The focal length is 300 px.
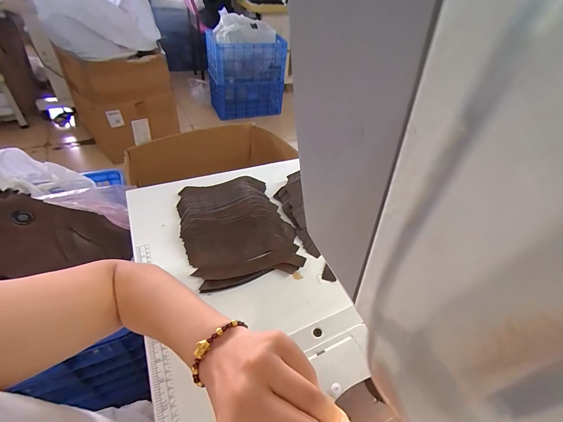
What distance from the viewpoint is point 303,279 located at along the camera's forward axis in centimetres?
48.6

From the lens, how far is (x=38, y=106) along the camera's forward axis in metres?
2.022

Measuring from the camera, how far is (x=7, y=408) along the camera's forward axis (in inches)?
7.80

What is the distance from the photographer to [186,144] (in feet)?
3.459

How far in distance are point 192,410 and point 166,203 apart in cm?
36.4

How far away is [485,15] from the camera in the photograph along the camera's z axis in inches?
2.48

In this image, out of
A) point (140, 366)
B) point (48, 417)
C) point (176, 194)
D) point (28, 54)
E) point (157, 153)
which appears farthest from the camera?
point (28, 54)

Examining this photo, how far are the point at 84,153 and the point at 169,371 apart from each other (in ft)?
7.032

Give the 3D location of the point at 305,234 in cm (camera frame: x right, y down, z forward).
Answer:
(4.3, 4.4, 54.3)

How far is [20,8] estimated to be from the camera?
5.030ft

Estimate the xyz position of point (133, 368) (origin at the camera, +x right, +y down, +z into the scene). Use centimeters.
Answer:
(-34.8, 37.1, 69.5)

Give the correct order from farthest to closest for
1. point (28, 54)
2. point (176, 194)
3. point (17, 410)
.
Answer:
1. point (28, 54)
2. point (176, 194)
3. point (17, 410)

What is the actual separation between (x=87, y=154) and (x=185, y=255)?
2001 millimetres

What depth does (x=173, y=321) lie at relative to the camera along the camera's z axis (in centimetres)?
27.4

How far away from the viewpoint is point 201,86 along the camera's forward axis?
2548 mm

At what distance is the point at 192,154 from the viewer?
3.542 ft

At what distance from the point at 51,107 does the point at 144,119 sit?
836 millimetres

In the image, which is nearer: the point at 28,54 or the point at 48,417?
the point at 48,417

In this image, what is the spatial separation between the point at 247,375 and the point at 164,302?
0.480ft

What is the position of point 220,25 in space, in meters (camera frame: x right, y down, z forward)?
(-0.430, -1.299, 2.080)

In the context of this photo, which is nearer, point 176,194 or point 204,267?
point 204,267

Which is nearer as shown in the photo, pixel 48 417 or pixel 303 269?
pixel 48 417

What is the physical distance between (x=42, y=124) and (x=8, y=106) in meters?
0.178
